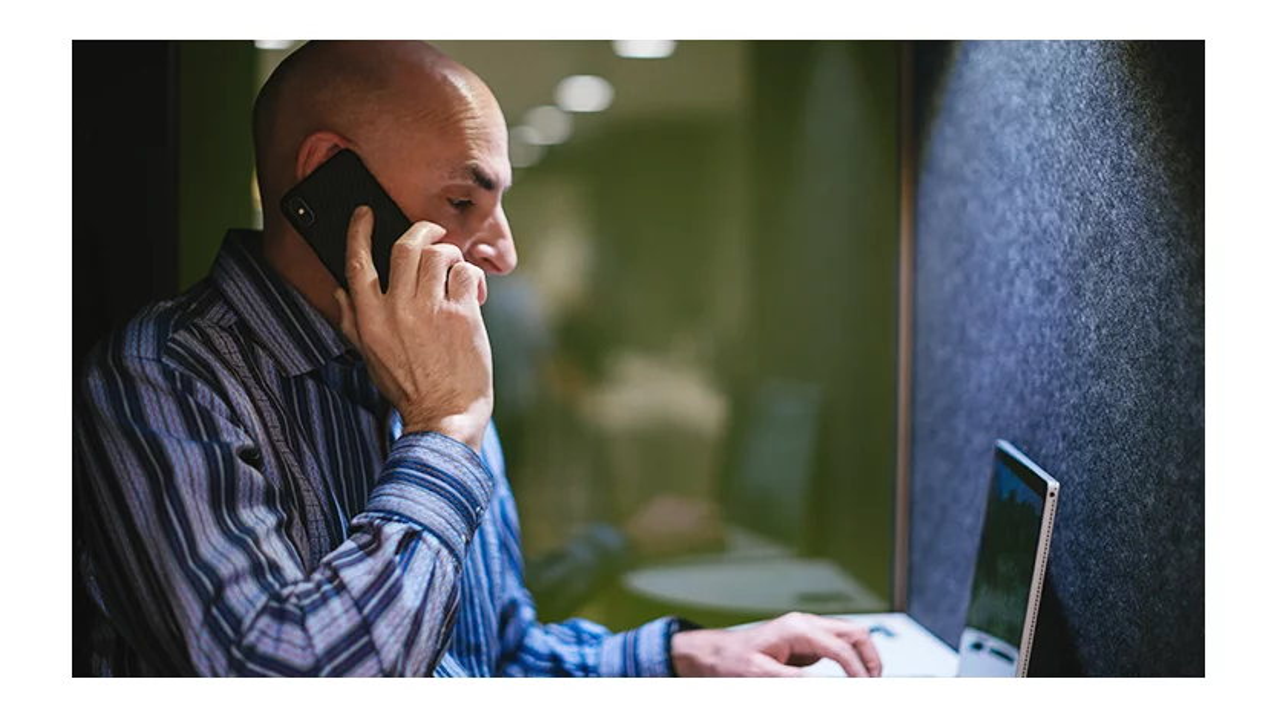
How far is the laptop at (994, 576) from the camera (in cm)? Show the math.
Endpoints: (1058, 483), (883, 676)
Physical span ≈ 27.6 cm
Apparent span = √((1058 - 883)² + (676 - 483)²) = 261 px
Focal length ≈ 1000 px
Depth = focal length × physical span / apparent span = 1000 × 27.6 / 261 = 105.7 cm
